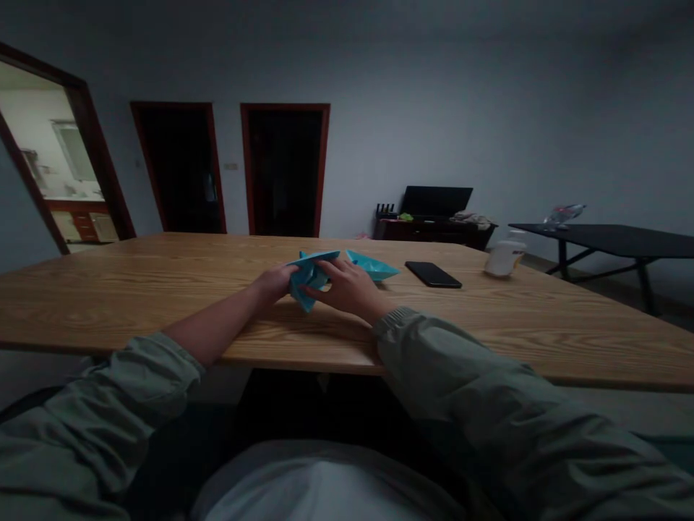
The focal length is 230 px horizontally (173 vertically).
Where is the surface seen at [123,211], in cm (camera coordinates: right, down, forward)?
(-221.4, -64.6, 185.4)

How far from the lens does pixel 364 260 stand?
1.918 feet

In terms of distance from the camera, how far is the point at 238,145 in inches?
83.38

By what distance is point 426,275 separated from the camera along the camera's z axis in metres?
0.62

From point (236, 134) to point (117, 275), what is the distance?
241.6cm

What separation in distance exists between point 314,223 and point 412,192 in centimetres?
112.2

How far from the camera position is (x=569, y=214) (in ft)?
5.43

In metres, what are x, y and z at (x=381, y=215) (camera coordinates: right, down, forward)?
(0.360, -0.652, 2.570)

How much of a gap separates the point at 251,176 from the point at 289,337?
2636mm

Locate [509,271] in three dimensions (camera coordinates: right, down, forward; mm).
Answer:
(408, 36, 679)

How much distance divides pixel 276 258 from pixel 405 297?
37.1 centimetres

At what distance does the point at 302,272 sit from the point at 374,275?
0.752ft

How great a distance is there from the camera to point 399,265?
2.213ft

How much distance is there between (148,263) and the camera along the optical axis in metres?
0.52

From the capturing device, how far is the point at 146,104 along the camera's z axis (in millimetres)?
1640

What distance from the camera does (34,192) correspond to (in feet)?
3.73

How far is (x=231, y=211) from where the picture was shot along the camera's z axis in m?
2.40
